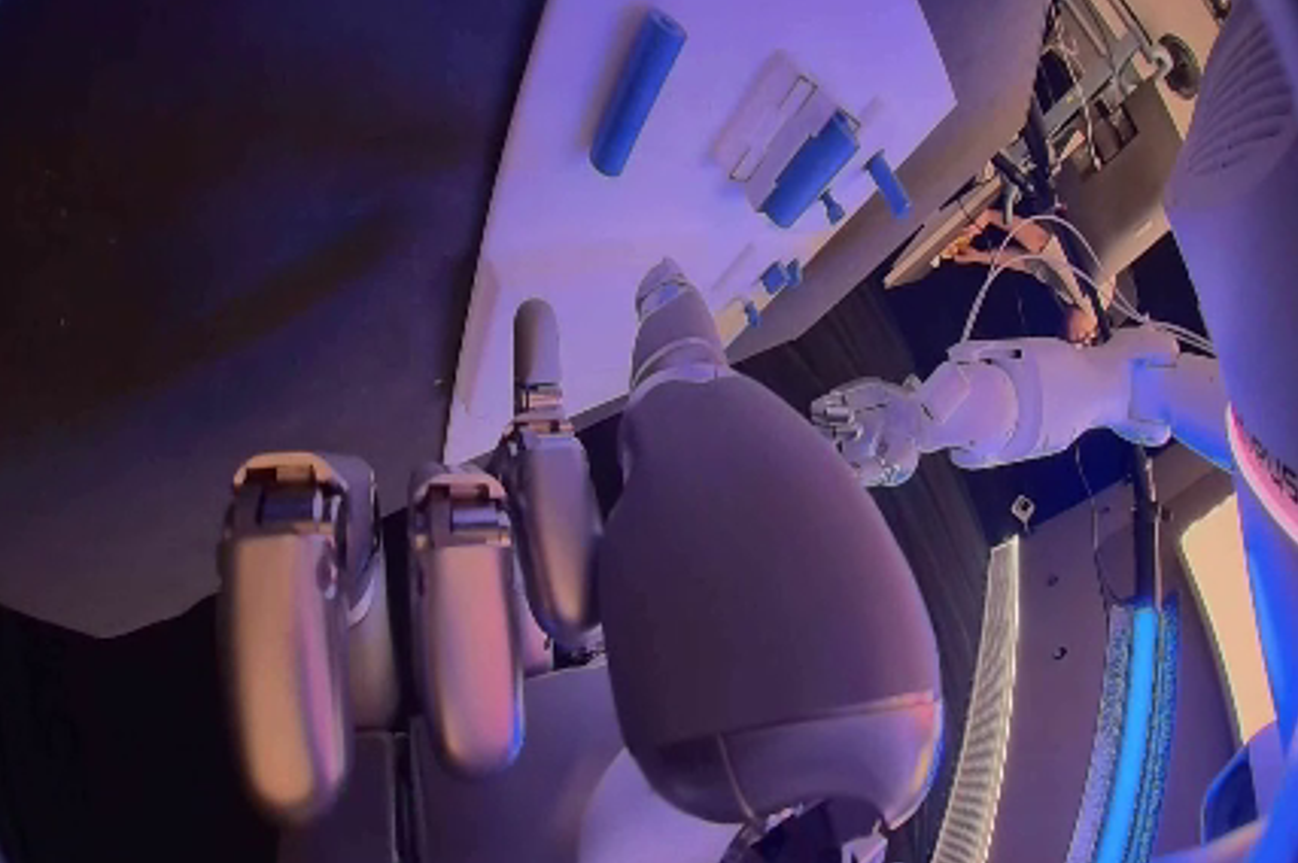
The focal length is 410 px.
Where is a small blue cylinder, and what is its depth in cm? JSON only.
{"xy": [658, 44], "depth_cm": 10.2}
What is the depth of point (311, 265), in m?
0.115
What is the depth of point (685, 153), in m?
0.173
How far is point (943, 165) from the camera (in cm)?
39.0
